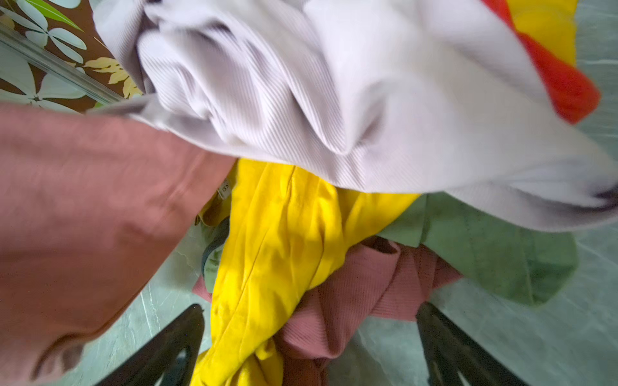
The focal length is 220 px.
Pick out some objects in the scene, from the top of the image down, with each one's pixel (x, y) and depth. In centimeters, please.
1. yellow garment: [551, 23]; 12.5 cm
2. yellow garment: [291, 228]; 13.0 cm
3. green garment: [212, 255]; 18.7 cm
4. green garment: [519, 264]; 11.4 cm
5. dusty pink cloth: [378, 277]; 13.6 cm
6. red cloth: [199, 289]; 23.1 cm

